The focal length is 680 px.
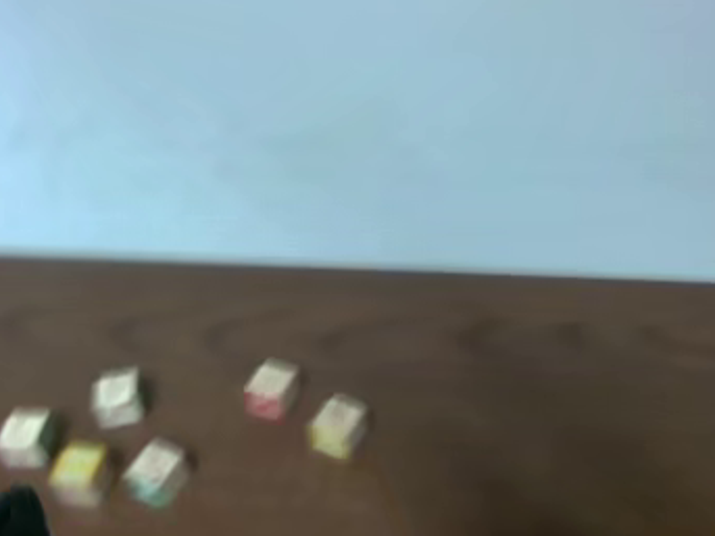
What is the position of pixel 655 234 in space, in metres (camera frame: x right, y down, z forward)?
(0.277, -0.031, 0.622)

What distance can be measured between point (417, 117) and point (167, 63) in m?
0.211

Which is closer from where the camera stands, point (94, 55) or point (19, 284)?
point (94, 55)

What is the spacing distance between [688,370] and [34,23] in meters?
0.617

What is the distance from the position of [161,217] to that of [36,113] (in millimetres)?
142

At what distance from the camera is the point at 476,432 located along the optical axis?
0.538 m

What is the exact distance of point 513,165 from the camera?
592mm

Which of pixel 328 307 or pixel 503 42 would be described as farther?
pixel 328 307

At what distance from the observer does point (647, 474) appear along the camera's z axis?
19.72 inches

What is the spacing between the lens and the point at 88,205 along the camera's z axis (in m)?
0.671

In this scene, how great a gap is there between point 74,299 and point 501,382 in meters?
0.424

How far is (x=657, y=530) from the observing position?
467 millimetres

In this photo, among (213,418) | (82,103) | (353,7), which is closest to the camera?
(353,7)

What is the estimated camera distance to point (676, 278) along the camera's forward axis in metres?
0.655

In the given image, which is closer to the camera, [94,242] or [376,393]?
[376,393]

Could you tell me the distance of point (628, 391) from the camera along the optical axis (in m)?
0.562

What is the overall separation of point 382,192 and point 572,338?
0.218 meters

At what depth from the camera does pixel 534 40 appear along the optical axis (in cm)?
52.0

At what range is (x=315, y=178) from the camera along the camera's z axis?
62.1cm

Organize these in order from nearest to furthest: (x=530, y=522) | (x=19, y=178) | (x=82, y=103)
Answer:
(x=530, y=522)
(x=82, y=103)
(x=19, y=178)

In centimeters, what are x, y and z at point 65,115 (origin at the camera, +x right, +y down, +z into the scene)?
(-25.7, -13.4, 60.7)

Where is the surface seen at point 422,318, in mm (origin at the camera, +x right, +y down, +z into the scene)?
(61, 48, 638)

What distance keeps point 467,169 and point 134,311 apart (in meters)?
0.346
